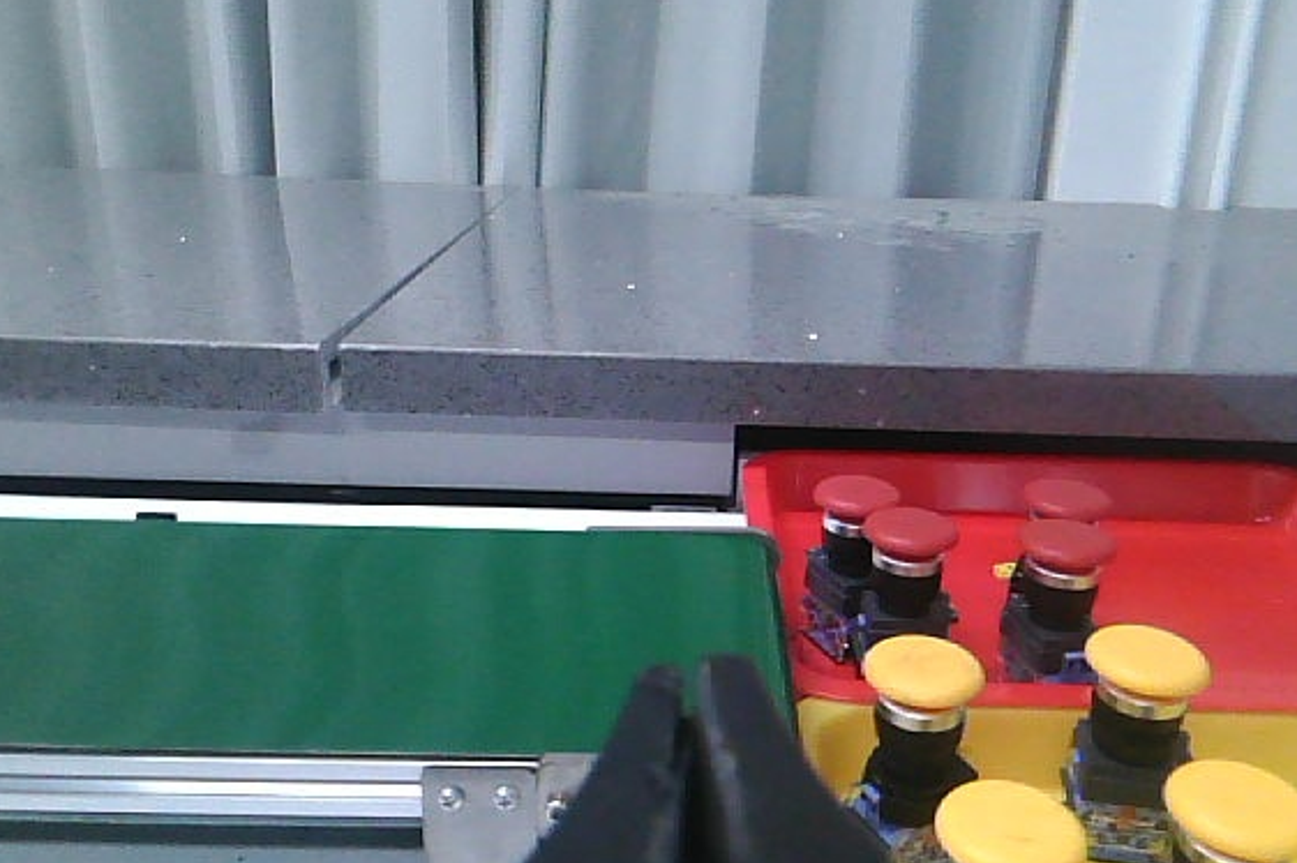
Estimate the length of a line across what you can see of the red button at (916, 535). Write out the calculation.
Physical span ≈ 3.7 cm
Edge pixels: (863, 527), (957, 541)
Span in pixels = √((957 − 863)² + (541 − 527)²) = 95 px
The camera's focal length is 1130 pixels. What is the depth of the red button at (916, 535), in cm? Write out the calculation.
Distance = focal length × physical span / span in pixels = 1130 × 3.7 / 95 = 44.0 cm
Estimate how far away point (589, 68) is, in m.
1.19
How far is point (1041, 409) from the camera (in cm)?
62.1
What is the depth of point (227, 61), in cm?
118.3
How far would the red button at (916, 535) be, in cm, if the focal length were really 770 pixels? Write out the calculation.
Distance = focal length × physical span / span in pixels = 770 × 3.7 / 95 = 30.0 cm
